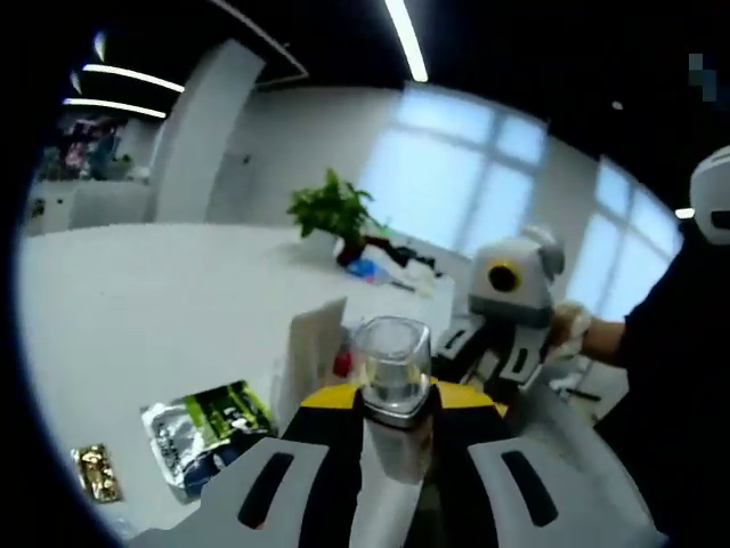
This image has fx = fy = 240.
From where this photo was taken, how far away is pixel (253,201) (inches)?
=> Estimated at 97.4in.
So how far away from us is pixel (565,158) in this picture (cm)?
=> 182.3cm or so.
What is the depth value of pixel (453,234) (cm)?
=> I'd say 217.0cm.
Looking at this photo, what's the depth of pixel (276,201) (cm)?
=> Its depth is about 242.6cm.
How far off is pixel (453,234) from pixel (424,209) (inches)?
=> Just about 13.9in.
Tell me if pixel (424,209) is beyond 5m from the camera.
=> no
